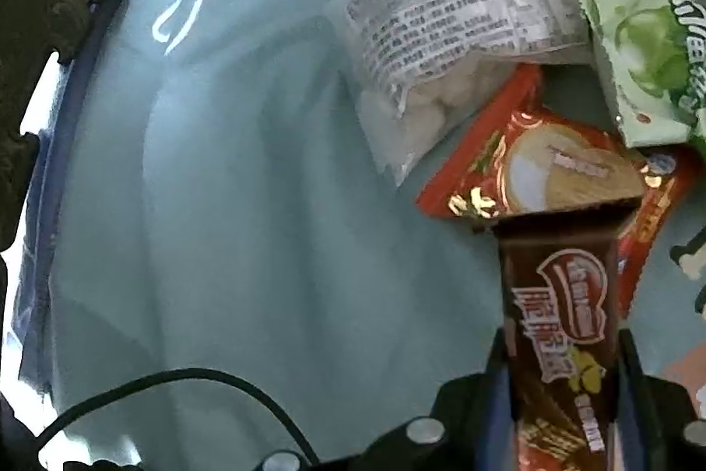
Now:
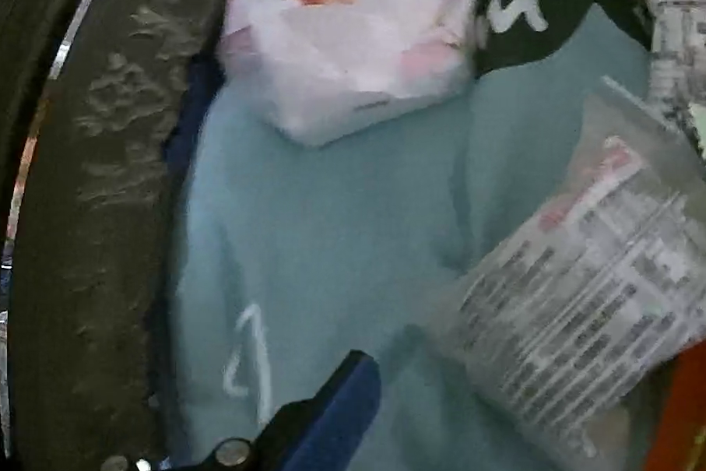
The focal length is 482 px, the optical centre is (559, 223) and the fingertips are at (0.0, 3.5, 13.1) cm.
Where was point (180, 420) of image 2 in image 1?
[103, 37]
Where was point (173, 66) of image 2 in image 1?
out of view
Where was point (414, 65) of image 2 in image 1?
out of view
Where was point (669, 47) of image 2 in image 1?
out of view
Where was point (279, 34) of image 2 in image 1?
out of view
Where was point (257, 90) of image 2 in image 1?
out of view
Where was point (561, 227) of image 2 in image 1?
out of view
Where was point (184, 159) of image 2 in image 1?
out of view
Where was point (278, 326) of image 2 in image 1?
out of view
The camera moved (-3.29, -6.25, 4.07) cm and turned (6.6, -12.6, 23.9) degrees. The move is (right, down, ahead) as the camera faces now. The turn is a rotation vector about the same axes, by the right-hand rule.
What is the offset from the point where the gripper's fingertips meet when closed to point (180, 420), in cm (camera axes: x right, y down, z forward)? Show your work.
Same point in image 1: (103, 37)
Lens distortion: too large to triangulate
Estimated depth: about 14.5 cm
Right of the camera: about -16.3 cm
Down from the camera: about 8.5 cm
Offset = (right, down, depth) - fingertips = (-16.3, 8.5, 14.5) - (0.0, 3.5, 13.1) = (-16.3, 5.0, 1.4) cm
Between the fingers? no
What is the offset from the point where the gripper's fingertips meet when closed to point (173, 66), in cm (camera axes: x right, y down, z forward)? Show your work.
Same point in image 1: out of view, so can't triangulate
Estimated depth: about 15.3 cm
Right of the camera: about -17.1 cm
Down from the camera: about -6.9 cm
Offset = (right, down, depth) - fingertips = (-17.1, -6.9, 15.3) - (0.0, 3.5, 13.1) = (-17.1, -10.4, 2.2) cm
Between the fingers? no
